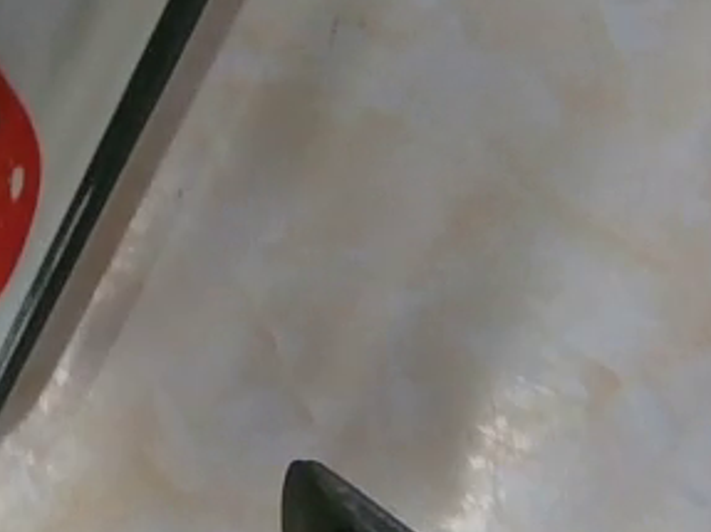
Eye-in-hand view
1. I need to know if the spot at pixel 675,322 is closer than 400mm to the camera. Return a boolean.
true
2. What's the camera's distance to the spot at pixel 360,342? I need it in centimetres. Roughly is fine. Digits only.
19
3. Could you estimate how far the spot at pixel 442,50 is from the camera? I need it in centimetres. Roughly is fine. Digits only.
19
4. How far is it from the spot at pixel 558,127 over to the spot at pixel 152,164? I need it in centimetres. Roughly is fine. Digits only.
7
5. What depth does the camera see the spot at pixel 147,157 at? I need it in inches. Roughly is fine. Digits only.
7
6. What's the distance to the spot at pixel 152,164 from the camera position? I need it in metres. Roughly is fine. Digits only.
0.19
